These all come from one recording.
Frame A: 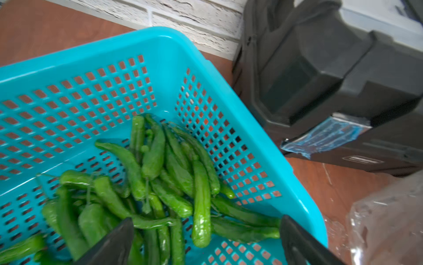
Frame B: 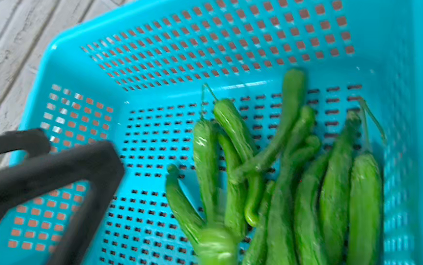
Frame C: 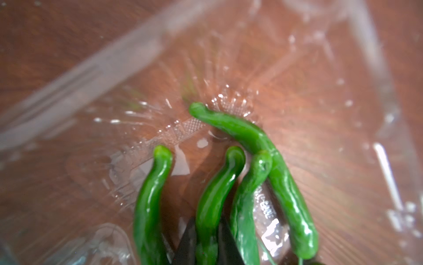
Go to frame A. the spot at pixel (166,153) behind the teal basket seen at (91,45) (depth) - 53 mm.
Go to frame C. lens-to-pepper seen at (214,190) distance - 79 mm.
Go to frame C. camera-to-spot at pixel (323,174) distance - 94 mm.
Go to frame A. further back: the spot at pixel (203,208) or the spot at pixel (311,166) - The spot at pixel (311,166).
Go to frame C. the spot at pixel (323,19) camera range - 82 mm.
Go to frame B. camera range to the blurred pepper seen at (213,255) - 233 mm.
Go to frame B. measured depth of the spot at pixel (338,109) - 255 mm.
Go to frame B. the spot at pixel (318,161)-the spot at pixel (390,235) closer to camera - The spot at pixel (390,235).
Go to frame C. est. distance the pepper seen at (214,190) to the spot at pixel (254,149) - 30 mm.
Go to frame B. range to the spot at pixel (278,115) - 283 mm.
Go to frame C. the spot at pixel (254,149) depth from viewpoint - 81 mm.
